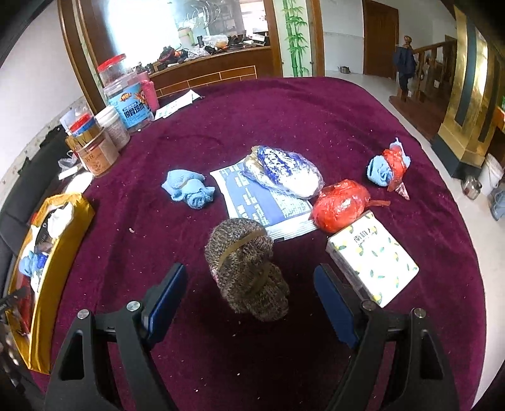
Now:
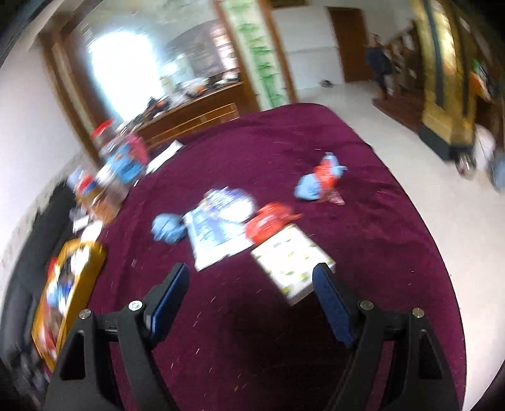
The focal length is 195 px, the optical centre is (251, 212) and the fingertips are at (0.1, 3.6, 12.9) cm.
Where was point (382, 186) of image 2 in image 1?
[439, 189]
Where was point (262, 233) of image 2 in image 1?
[343, 217]
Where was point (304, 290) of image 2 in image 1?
[393, 299]
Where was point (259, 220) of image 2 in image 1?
[341, 201]
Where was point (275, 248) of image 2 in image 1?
[360, 241]
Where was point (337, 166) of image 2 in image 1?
[405, 156]
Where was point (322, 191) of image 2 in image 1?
[392, 179]
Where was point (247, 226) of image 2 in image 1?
[322, 205]
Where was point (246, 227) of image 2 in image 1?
[320, 206]
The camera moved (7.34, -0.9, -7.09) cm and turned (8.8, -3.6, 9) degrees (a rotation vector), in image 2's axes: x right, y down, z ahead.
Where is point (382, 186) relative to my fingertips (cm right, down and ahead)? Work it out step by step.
Same point in image 1: (439, 189)
Lens distortion: too large to triangulate
Depth ≈ 22.2 cm
Right of the camera ≈ 18.0 cm
Down from the camera ≈ -3.6 cm
Offset = (right, down, depth) − fingertips = (18.0, -3.6, 22.2) − (0.1, 3.6, 12.9) = (17.9, -7.2, 9.3) cm
Between the fingers? no
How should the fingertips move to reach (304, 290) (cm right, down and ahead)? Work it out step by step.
Same point in image 1: (393, 299)
Lens distortion: too large to triangulate
Depth ≈ 16.0 cm
Right of the camera ≈ 4.8 cm
Down from the camera ≈ 7.0 cm
Offset = (right, down, depth) − fingertips = (4.8, 7.0, 16.0) − (0.1, 3.6, 12.9) = (4.7, 3.4, 3.1) cm
Between the fingers? no
